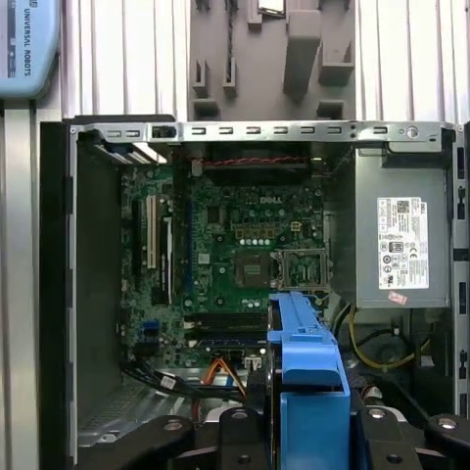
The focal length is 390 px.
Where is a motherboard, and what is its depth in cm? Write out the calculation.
Position in the image: (210, 247)
Edge pixels: (121, 265), (329, 268)
Size in the image = √((329 - 121)² + (268 - 265)²) = 208 px
True size ≈ 24.6 cm
Depth = focal length × true size / size in the image = 390 × 24.6 / 208 = 46.1 cm
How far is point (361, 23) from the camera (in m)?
0.496
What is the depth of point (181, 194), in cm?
42.7
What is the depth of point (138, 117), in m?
0.343
